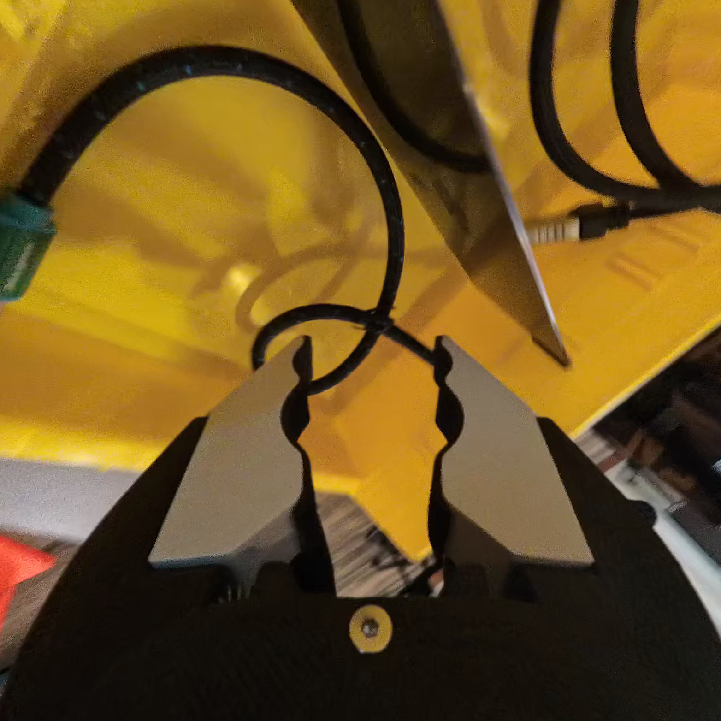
What depth does the camera see pixel 493,532 at?
A: 110 millimetres
B: 64 millimetres
B
depth from camera for pixel 57,566
A: 1313 millimetres
B: 2261 millimetres
C: 3894 millimetres
A
Given pixel 469,430 and pixel 689,415, return the one farther from the camera.
A: pixel 689,415
B: pixel 469,430
A
Could you work out the distance between pixel 138,156 and pixel 57,566?
A: 6716 millimetres
B: 878 millimetres
C: 3408 millimetres
D: 1729 millimetres
D
Which is nearer to us in this shot, pixel 484,395 or pixel 138,156?
A: pixel 484,395
B: pixel 138,156
A
What is the depth value of pixel 481,181?
A: 92 millimetres
B: 142 millimetres
C: 39 millimetres
D: 60 millimetres
A
